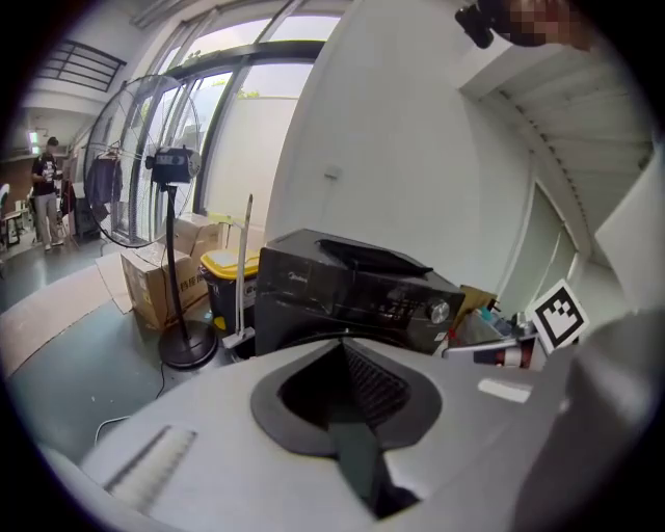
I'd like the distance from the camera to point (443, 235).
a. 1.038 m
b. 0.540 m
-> a
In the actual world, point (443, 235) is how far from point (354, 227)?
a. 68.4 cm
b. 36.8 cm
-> a
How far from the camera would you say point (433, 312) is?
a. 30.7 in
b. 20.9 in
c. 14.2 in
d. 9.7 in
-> c
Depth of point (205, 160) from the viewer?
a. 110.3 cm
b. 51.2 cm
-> a
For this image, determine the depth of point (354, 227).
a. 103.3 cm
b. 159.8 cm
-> a
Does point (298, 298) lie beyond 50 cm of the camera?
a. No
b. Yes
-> a
